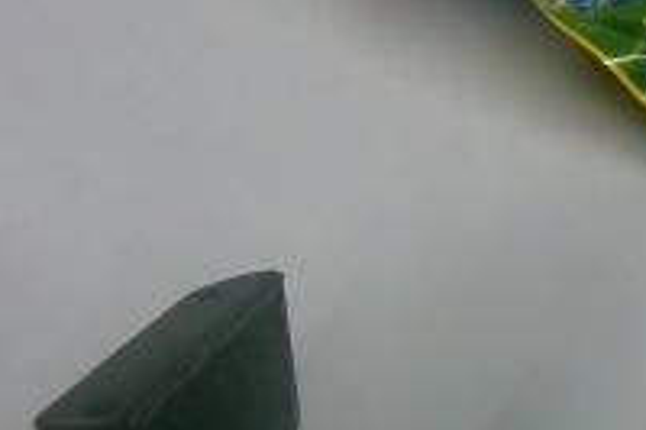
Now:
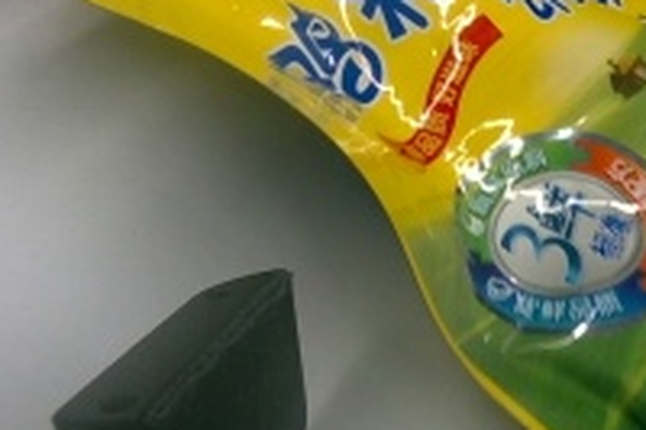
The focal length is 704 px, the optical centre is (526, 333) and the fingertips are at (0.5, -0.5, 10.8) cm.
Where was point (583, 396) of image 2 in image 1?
[620, 37]
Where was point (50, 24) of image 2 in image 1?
out of view
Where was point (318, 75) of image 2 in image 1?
out of view
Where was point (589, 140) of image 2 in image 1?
out of view
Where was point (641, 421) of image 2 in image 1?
out of view
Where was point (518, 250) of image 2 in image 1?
out of view
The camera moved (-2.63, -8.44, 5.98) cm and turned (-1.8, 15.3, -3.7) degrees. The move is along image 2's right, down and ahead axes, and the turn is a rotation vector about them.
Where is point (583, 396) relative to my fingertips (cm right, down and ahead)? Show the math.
In image 1: (620, 37)
Lens distortion: small
Corrected for the turn = (620, 37) rotated by (1.8, -15.3, 3.7) degrees = (451, 12)
Shift in y = 12 - 396 = -384 px
Pixels from centre = 12 - 333 = -321 px
Depth = (focal length * move down - pixels from centre * move ahead) / shift = (704 * (-8.44) - (-321) * 5.98) / (-384) = (-5941.76 - (-1919.58)) / (-384) = -4022.18 / (-384) = 10.5 cm
Right of the camera = (x - centre x) * depth / focal length = (583 - 526) * 10.5 / 704 = 0.9 cm
Down from the camera = (y - centre y) * depth / focal length = (396 - 333) * 10.5 / 704 = 0.9 cm
Offset = (right, down, depth) - fingertips = (0.9, 0.9, 10.5) - (0.5, -0.5, 10.8) = (0.4, 1.4, -0.3) cm
Between the fingers? maybe
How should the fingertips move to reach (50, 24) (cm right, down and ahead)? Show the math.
In image 1: out of view, so can't triangulate
Depth by eye ≈ 13.3 cm
Right of the camera = (x - centre x) * depth / focal length = (50 - 526) * 13.3 / 704 = -9.0 cm
Down from the camera = (y - centre y) * depth / focal length = (24 - 333) * 13.3 / 704 = -5.8 cm
Offset = (right, down, depth) - fingertips = (-9.0, -5.8, 13.3) - (0.5, -0.5, 10.8) = (-9.5, -5.3, 2.5) cm
Between the fingers? no
